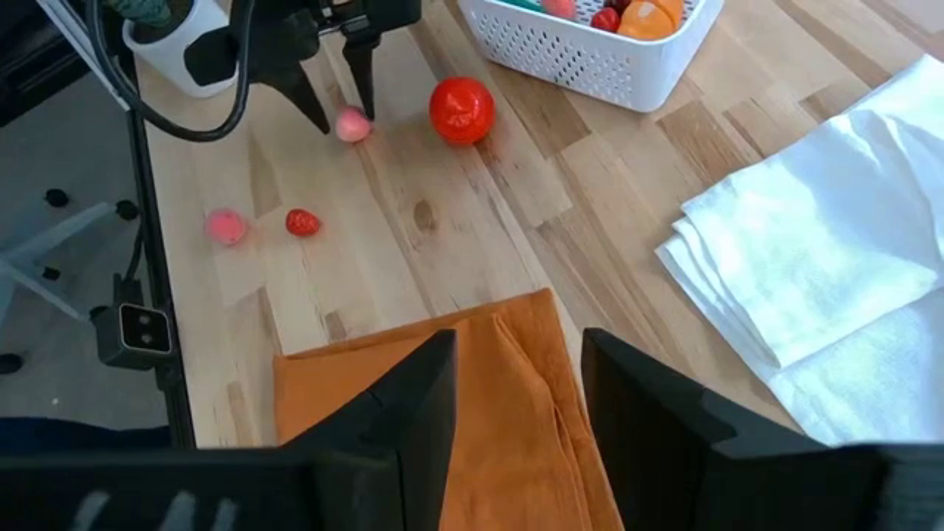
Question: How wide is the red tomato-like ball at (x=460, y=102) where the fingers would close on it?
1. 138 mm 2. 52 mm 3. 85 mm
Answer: 2

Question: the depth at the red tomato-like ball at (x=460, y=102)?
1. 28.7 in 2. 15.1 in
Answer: 2

